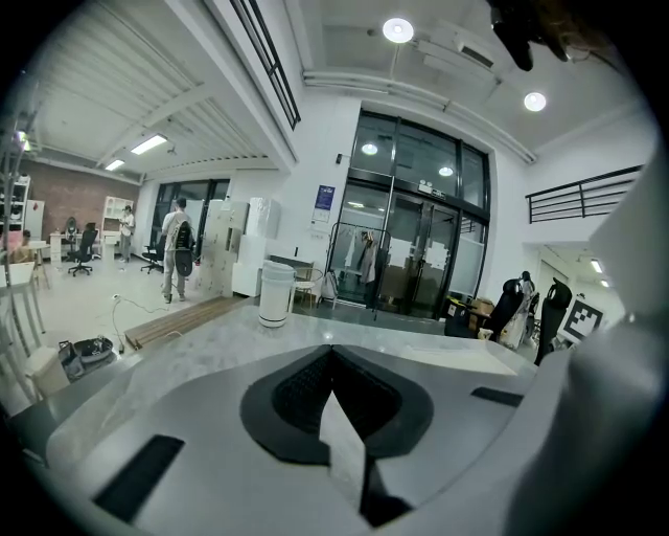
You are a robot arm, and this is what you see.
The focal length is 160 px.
What's the z-distance of the surface at [408, 292] from the camera?
Answer:
Roughly 9.7 feet from the viewpoint.
Depth to the surface at [376, 194], please.
Answer:
Close to 9.3 feet.
How much distance lies between the surface at [301, 221] and the surface at [474, 264], point to point?
Answer:
I'd say 12.4 feet.
How far from the camera would you say the surface at [444, 347] is?
Answer:
It's about 1.5 feet away.
What is the depth value of the surface at [295, 129]?
Answer:
8.3 feet or so.
Give the depth of the surface at [474, 264] relative to the camera.
Answer:
Looks like 9.2 feet.
What distance is the surface at [238, 156] from the camera at?
Answer:
Close to 8.4 feet.
I'd like to know the distance between the surface at [376, 194] and the surface at [408, 292].
Answer:
6.7 feet
